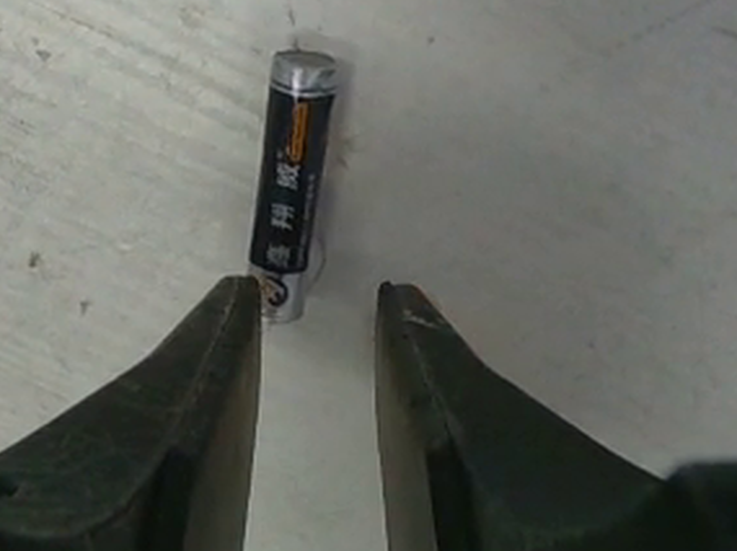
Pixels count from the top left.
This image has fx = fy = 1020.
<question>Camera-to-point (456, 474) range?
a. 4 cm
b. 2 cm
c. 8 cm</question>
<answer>c. 8 cm</answer>
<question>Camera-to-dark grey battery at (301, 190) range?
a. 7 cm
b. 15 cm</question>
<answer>b. 15 cm</answer>
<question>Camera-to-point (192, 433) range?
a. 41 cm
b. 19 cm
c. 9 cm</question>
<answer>c. 9 cm</answer>
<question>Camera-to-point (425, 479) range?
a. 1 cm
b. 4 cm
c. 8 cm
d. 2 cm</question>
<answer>c. 8 cm</answer>
